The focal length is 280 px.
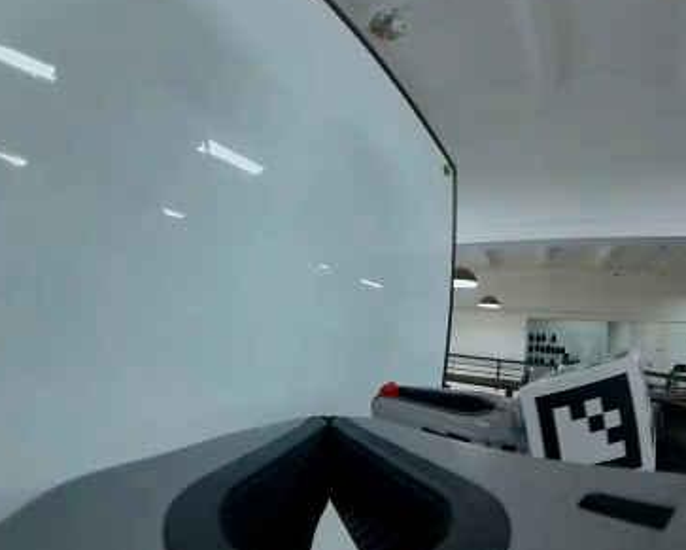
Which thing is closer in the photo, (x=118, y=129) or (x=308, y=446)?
(x=308, y=446)

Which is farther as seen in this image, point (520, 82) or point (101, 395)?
point (520, 82)

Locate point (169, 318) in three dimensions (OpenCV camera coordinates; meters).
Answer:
(-0.119, 0.030, 0.176)

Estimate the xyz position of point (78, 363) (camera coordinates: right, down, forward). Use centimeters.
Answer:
(-15.7, 5.3, 12.8)

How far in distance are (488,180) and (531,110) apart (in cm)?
91.8

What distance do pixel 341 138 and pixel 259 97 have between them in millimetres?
120

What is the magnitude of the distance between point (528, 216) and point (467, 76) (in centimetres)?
144.7

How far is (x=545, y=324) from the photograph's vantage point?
216.53 inches

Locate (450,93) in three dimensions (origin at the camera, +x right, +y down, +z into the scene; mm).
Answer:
(1098, -1840, 2517)

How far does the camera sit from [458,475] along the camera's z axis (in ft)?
0.205

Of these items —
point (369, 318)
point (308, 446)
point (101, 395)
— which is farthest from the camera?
point (369, 318)

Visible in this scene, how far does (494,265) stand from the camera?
18.444 ft

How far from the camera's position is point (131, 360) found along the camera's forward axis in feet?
0.507

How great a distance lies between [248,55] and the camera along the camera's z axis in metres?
0.222

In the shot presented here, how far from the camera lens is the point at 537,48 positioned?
5.901 feet

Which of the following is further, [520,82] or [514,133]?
[514,133]

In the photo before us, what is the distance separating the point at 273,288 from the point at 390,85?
16.58 inches

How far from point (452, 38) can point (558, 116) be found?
1312 millimetres

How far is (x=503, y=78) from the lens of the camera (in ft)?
7.184

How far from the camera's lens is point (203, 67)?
7.44 inches

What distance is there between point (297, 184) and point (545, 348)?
7.154 metres

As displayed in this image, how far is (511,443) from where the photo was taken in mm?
137

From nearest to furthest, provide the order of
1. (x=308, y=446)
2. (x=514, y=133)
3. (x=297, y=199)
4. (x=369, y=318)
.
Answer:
(x=308, y=446)
(x=297, y=199)
(x=369, y=318)
(x=514, y=133)
